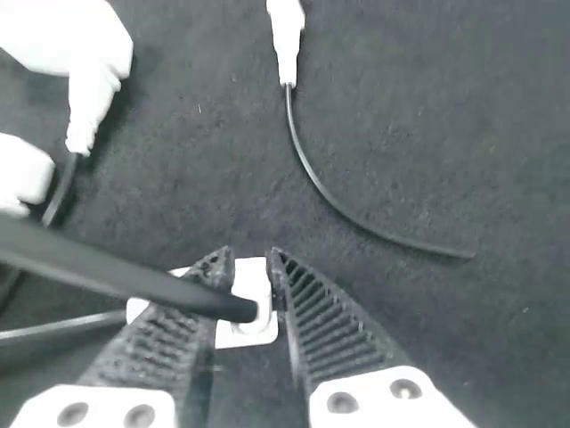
From the viewpoint of this photo, the surface at column 412, row 397 is 78 mm away.
For the surface at column 406, row 169 versus the surface at column 269, row 404, the deeper object is the surface at column 406, row 169.
The real-world distance between the surface at column 479, row 131 and the slim white plug at column 286, row 36 is approximately 105 mm.
The camera sees the slim white plug at column 286, row 36 at a depth of 195 mm.
In camera coordinates, the surface at column 20, row 185 has a depth of 157 mm.
The direct distance between the surface at column 269, row 404 and the surface at column 412, row 397 works out to 98 mm.
The surface at column 327, row 188 is at a depth of 186 mm.
A string stretched from the surface at column 458, row 141 to the surface at column 20, row 185 would measure 192 mm.
